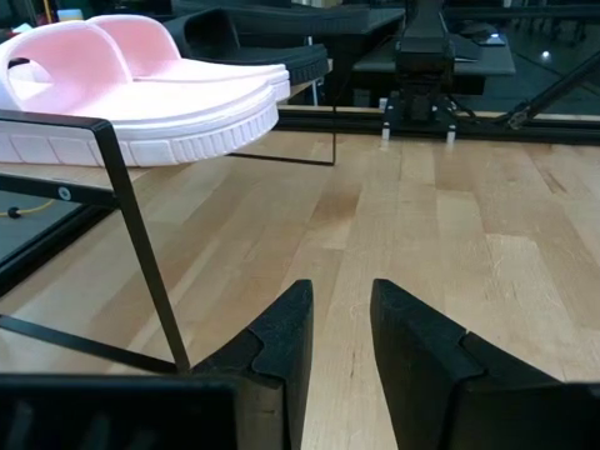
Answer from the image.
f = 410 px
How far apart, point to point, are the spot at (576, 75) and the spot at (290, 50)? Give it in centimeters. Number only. 46.1
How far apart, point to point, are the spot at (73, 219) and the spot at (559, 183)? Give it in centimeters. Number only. 60.0
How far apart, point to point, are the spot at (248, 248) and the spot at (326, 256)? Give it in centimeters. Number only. 8.4
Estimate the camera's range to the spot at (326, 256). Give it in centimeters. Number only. 40.3
